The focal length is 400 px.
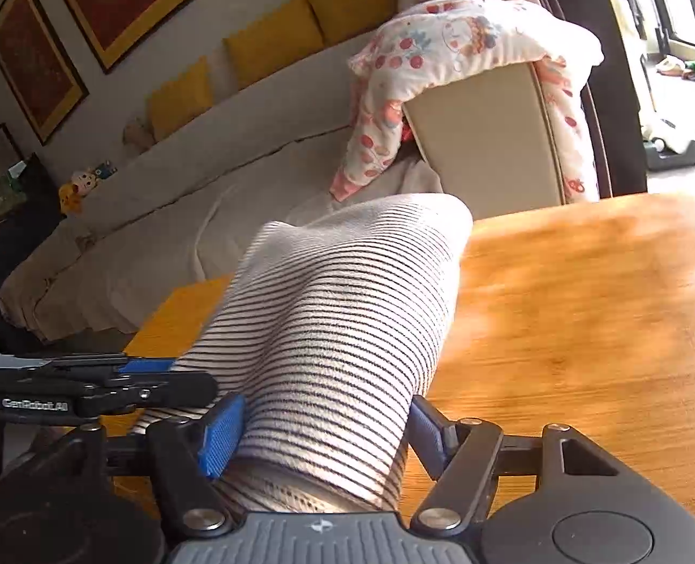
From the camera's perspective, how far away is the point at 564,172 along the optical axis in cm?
63.4

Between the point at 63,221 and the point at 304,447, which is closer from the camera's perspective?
the point at 304,447

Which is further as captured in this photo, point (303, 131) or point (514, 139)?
point (303, 131)

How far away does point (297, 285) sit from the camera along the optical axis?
16.5 centimetres

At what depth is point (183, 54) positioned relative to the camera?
148.8 cm

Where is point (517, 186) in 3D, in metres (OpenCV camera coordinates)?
(0.305, -0.173, 0.661)

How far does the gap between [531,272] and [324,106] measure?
123.9 cm

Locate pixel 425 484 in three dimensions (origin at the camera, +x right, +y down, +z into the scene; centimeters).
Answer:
(3.5, 8.8, 15.7)

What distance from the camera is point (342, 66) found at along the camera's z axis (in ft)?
4.020

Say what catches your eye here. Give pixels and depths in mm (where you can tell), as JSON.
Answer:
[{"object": "table", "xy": [584, 319], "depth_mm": 193}, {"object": "beige sofa", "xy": [262, 158]}, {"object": "striped garment", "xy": [342, 330], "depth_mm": 132}, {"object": "flowered blanket", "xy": [466, 50], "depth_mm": 515}]

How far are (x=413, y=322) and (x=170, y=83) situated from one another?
1876 mm

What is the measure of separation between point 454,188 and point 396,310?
0.605m

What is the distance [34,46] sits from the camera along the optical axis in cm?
155.2

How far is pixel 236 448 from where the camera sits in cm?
10.8

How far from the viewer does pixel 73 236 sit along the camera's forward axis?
2.009m

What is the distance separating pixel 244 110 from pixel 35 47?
5.466ft

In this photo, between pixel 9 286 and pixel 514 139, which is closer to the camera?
pixel 514 139

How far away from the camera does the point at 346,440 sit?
106mm
